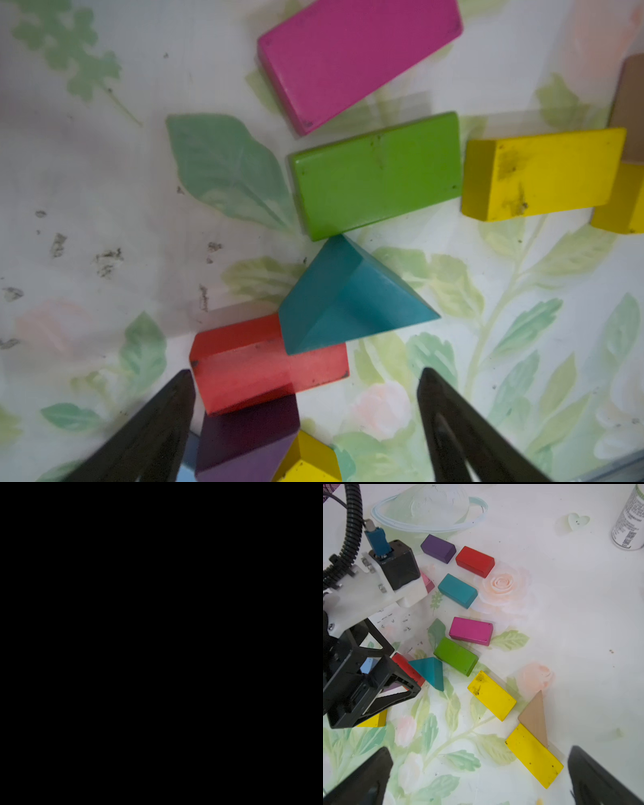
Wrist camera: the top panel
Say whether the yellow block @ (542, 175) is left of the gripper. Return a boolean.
False
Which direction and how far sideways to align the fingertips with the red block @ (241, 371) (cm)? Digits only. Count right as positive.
-2.6
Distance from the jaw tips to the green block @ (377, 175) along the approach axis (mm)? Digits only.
31
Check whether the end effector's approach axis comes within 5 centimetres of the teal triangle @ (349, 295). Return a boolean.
True
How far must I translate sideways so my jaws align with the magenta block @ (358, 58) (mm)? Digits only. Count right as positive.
15
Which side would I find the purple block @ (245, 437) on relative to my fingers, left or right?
left
